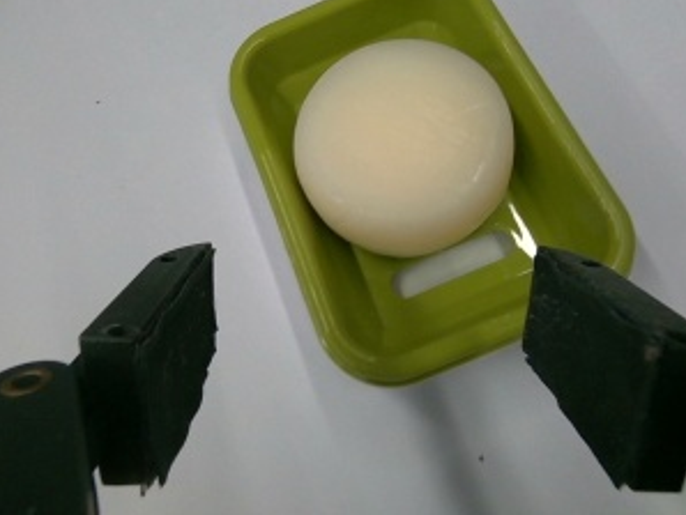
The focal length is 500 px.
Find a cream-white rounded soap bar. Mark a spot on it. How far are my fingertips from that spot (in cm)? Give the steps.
Where the fingertips would meet: at (360, 277), depth ≈ 11.2 cm
Cream-white rounded soap bar: at (406, 118), depth ≈ 13.9 cm
Ahead = object depth - fingertip depth = 13.9 - 11.2 = 2.7 cm
Right of the fingertips ≈ 1.5 cm
Down from the fingertips ≈ -4.2 cm
Distance = sqrt(ahead^2 + right^2 + down^2) = sqrt(2.7^2 + 1.5^2 + (-4.2)^2) = 5.2 cm
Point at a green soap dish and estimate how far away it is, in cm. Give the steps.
Position in the image: (394, 339)
Edges: (282, 230), (561, 109)
Size in pixels = sqrt((561 - 282)^2 + (230 - 109)^2) = 304 px
Actual size ≈ 9.0 cm
Distance from the camera = focal length * actual size / size in pixels = 500 * 9.0 / 304 = 14.8 cm
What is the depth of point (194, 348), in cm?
8.1
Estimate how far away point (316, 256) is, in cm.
14.8
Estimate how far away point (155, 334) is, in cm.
6.7
